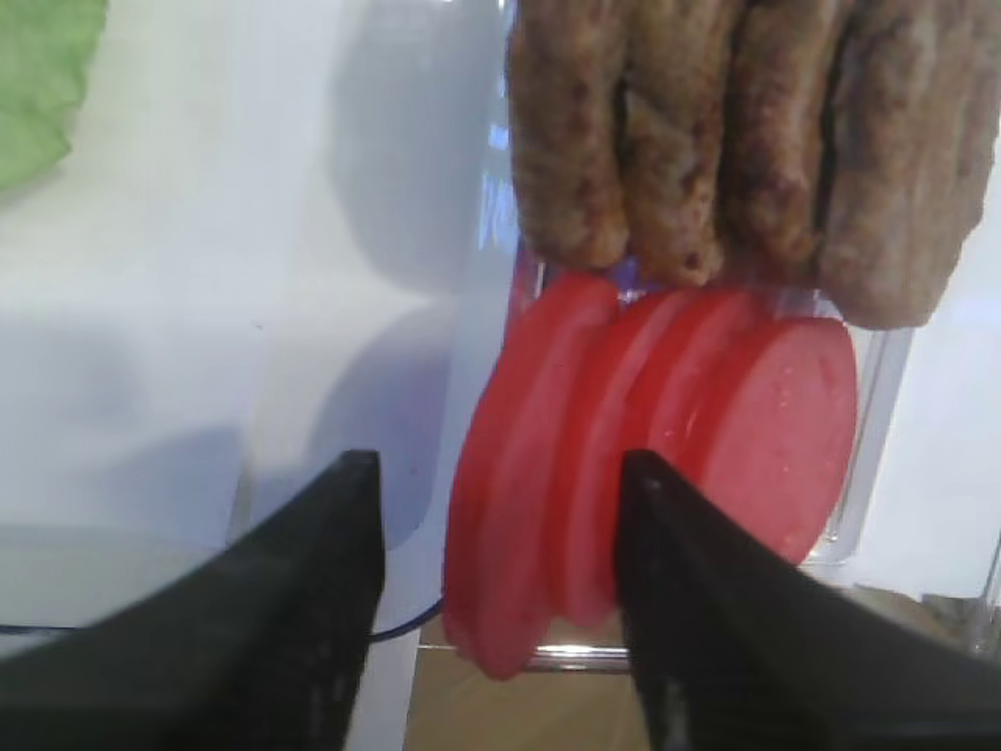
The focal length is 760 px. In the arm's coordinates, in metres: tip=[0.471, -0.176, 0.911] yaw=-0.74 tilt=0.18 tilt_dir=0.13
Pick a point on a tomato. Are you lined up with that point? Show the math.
Tomato: at (582, 493)
Where the gripper would land: (497, 490)
Gap right in the image ≈ 0.019 m
Gap up in the image ≈ -0.009 m
Image right, in the arm's axes = (cos(yaw), sin(yaw)) = (cos(-0.74), sin(-0.74)) = (0.738, -0.674)
Image up, in the arm's axes = (-sin(yaw), cos(yaw)) = (0.674, 0.738)
Move = gap right × image right + gap up × image up = 0.019 × (0.738, -0.674) + (-0.009) × (0.674, 0.738) = (0.008, -0.019) m
Target = tip + move = (0.471, -0.176) + (0.008, -0.019) = (0.479, -0.195) m
Length of the move = √(0.008² + (-0.019)²) = 0.021 m
Lined up (within 0.02 m)? 0.021 ≥ 0.02, so no
